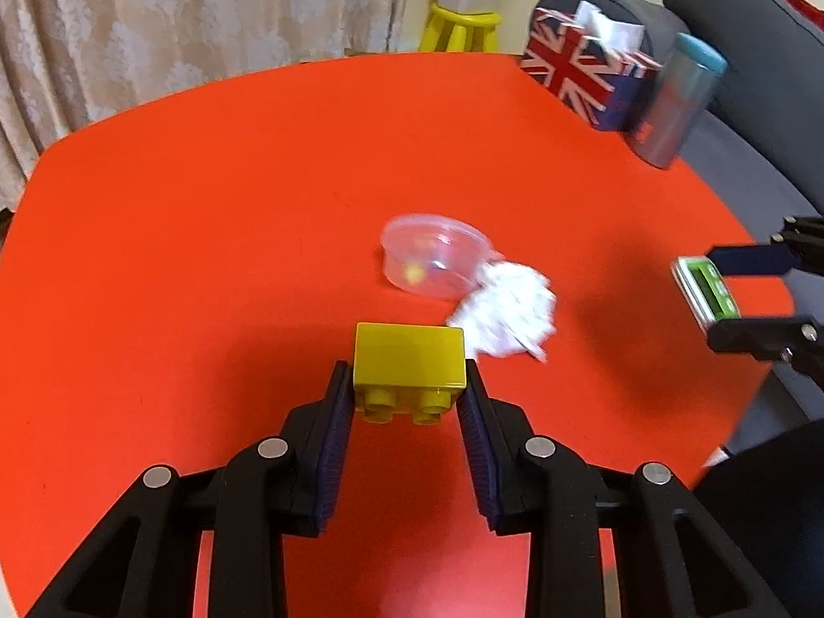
Which of the two gets the smaller horizontal pixel coordinate, the yellow toy brick at pixel 409,366 or the grey-blue tumbler at pixel 678,103?
A. the yellow toy brick
B. the grey-blue tumbler
Answer: A
Taking the top-left corner as the origin, which would have the maximum y pixel coordinate, the crumpled white tissue at pixel 506,309 or the grey-blue tumbler at pixel 678,103?
A. the crumpled white tissue
B. the grey-blue tumbler
Answer: A
Splitting the picture with one vertical line so the yellow toy brick at pixel 409,366 and the grey-blue tumbler at pixel 678,103 land on different sides, which side gets the yellow toy brick at pixel 409,366: left or right?
A. right
B. left
Answer: B
With x growing to the right, is centre_x minus the Union Jack tissue box at pixel 589,65's x greater than zero?
A. yes
B. no
Answer: B
